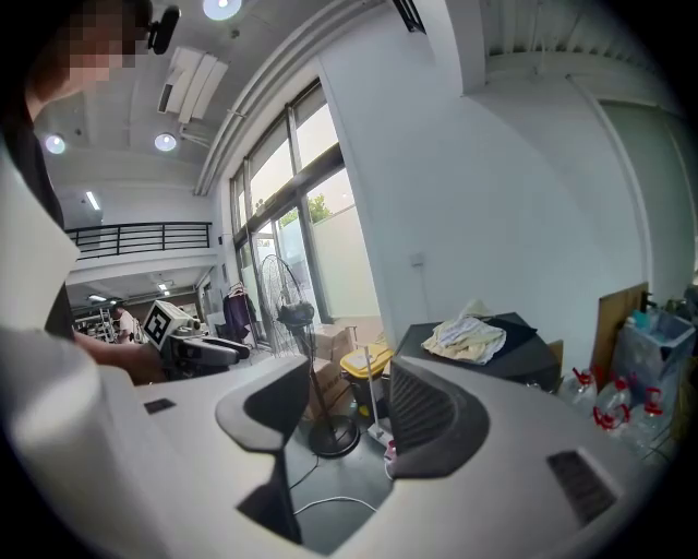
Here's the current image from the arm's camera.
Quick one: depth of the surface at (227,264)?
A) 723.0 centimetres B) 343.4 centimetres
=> B) 343.4 centimetres
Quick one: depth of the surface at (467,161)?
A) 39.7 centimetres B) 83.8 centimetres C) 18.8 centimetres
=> B) 83.8 centimetres
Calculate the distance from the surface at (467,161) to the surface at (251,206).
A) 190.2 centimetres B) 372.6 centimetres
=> B) 372.6 centimetres
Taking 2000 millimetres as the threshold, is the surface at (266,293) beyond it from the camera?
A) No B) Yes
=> B) Yes
